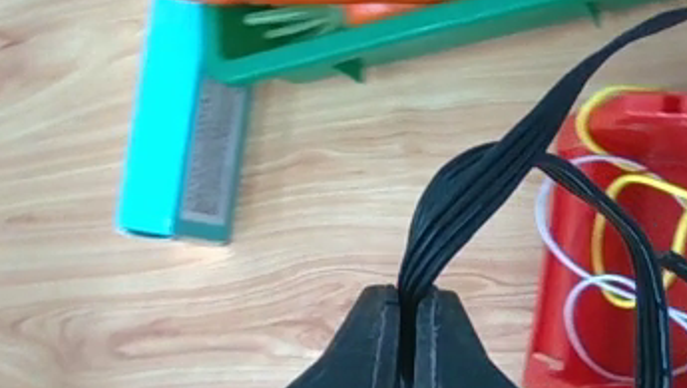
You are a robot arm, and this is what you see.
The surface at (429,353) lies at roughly 108 mm from the camera.
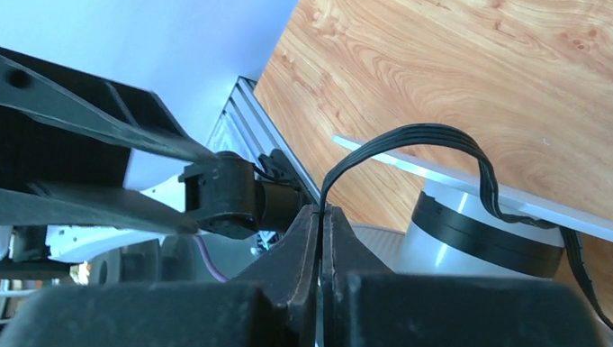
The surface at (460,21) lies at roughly 367 mm from the camera.
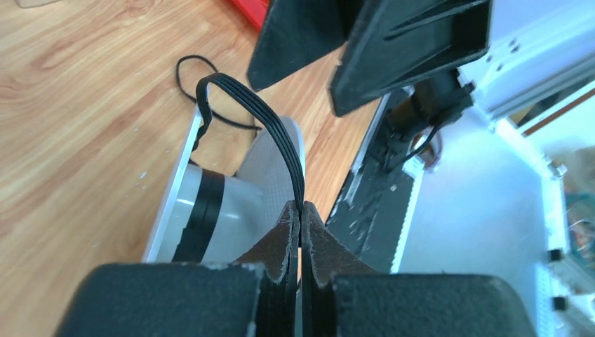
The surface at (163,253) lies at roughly 194 mm from the camera.
